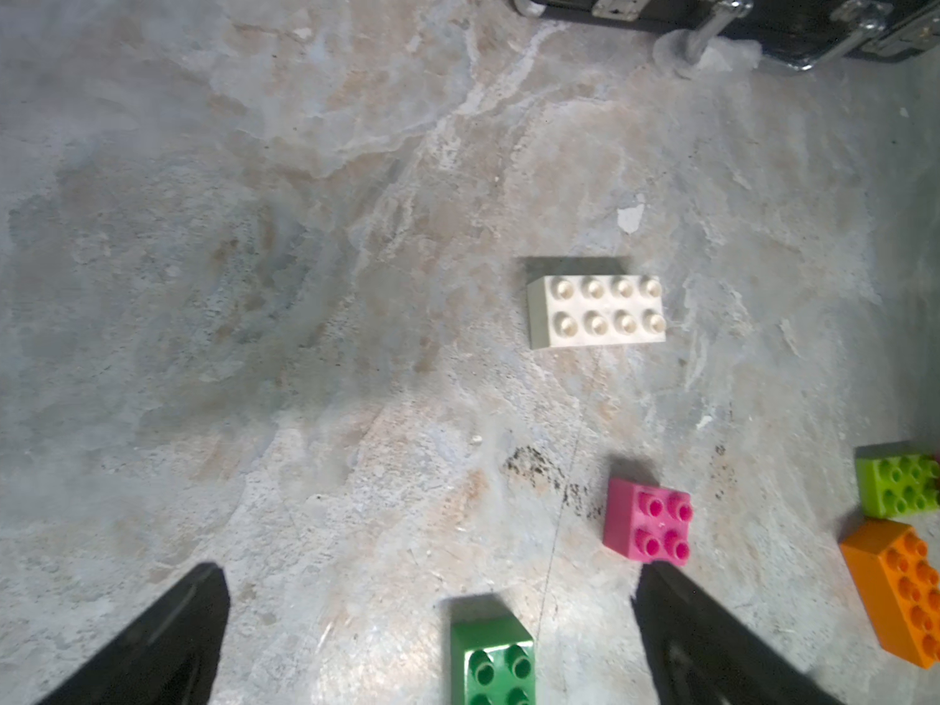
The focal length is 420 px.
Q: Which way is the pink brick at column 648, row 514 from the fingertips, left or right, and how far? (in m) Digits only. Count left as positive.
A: -0.10
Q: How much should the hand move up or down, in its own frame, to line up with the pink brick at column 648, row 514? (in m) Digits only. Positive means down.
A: 0.07
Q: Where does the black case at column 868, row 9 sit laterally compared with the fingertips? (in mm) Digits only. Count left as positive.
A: -243
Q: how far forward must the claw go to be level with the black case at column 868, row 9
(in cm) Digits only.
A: 22
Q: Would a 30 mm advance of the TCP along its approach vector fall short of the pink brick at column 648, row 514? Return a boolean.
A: True
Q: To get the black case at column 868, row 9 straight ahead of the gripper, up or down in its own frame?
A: up
